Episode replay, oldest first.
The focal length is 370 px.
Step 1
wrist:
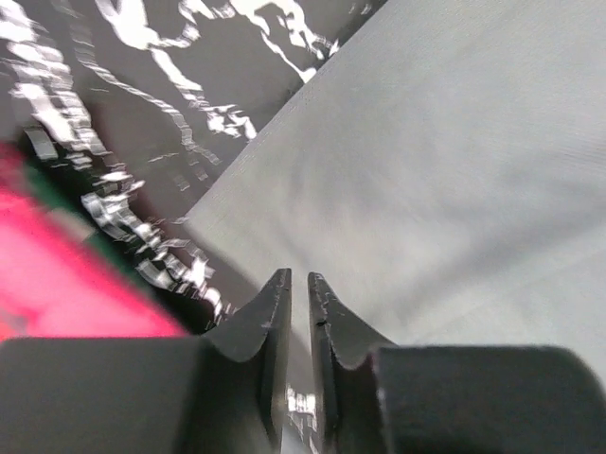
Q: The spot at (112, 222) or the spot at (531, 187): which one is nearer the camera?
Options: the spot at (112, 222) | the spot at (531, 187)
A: the spot at (531, 187)
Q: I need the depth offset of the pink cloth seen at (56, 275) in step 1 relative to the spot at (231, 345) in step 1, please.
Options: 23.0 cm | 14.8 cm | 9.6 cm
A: 14.8 cm
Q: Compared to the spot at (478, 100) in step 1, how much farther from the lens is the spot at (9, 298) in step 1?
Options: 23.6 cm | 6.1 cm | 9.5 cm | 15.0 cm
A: 9.5 cm
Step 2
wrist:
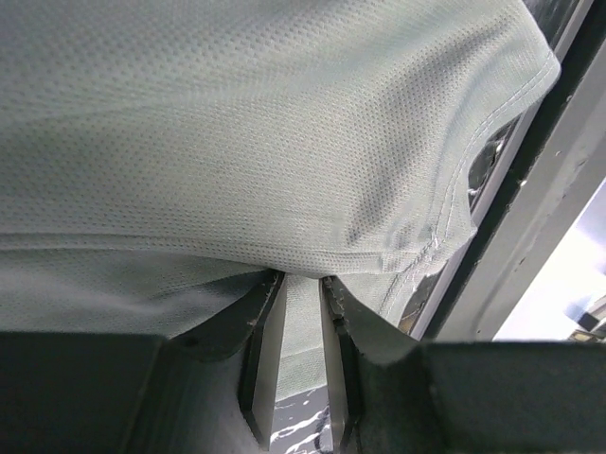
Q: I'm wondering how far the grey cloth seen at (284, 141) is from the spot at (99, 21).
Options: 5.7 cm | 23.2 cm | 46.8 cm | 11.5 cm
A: 5.7 cm
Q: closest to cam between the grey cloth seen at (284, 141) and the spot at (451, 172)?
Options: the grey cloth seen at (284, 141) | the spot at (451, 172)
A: the grey cloth seen at (284, 141)
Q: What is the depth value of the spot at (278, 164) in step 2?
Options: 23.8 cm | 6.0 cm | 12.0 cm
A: 12.0 cm
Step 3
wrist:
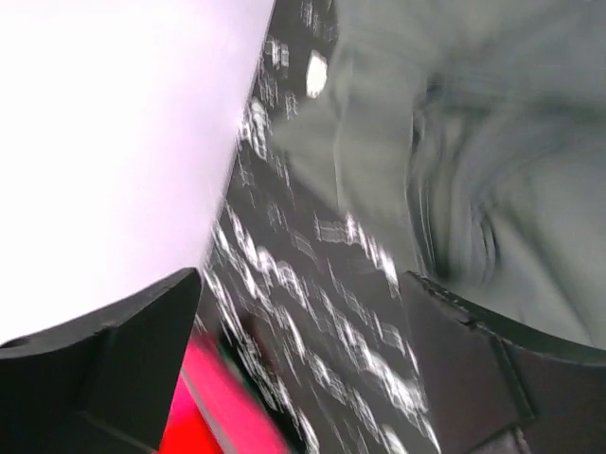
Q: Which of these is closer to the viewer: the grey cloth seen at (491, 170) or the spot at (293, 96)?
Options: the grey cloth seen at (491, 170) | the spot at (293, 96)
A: the grey cloth seen at (491, 170)
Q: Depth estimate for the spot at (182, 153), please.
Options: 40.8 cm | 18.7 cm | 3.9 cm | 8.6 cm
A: 40.8 cm
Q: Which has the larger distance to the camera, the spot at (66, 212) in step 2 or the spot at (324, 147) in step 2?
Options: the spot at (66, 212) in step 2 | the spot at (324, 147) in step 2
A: the spot at (324, 147) in step 2
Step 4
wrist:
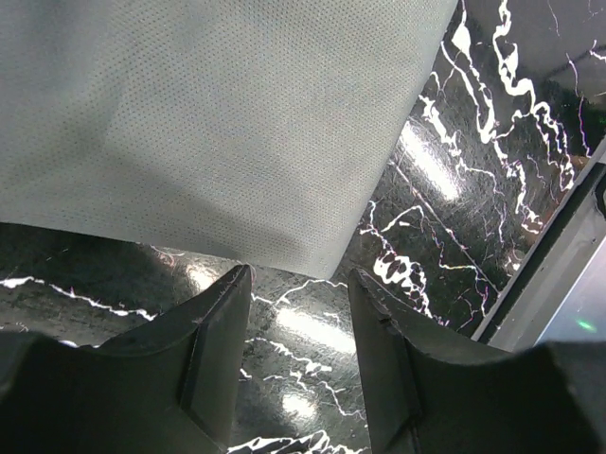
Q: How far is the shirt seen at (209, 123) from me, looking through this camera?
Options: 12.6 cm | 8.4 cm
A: 12.6 cm
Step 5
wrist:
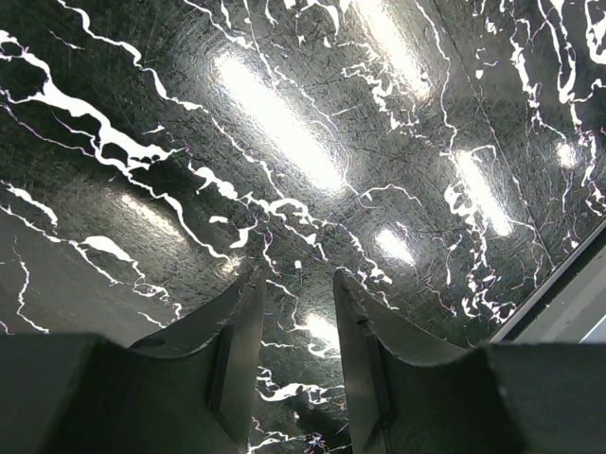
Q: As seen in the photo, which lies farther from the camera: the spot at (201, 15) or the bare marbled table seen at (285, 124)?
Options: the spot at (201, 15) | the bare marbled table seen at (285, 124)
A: the bare marbled table seen at (285, 124)
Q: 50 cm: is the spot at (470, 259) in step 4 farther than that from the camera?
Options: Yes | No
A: No
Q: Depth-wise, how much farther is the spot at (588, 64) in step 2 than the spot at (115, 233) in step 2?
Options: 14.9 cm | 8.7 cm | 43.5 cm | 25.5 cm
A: 8.7 cm
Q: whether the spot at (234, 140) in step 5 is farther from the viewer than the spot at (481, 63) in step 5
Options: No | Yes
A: No
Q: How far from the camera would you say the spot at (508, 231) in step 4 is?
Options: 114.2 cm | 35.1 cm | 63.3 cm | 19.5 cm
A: 35.1 cm
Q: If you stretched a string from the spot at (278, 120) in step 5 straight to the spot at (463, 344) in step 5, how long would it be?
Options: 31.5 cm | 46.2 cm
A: 31.5 cm
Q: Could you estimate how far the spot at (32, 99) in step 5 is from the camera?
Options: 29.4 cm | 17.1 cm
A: 17.1 cm
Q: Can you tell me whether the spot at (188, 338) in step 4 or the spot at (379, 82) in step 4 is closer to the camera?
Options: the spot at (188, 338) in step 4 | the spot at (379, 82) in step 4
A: the spot at (188, 338) in step 4
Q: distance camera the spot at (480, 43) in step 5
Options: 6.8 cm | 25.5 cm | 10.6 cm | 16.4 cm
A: 25.5 cm
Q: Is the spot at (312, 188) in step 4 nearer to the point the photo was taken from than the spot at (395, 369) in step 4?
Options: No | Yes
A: No
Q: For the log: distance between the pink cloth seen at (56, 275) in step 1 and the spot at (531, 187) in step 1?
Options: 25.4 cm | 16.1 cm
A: 25.4 cm
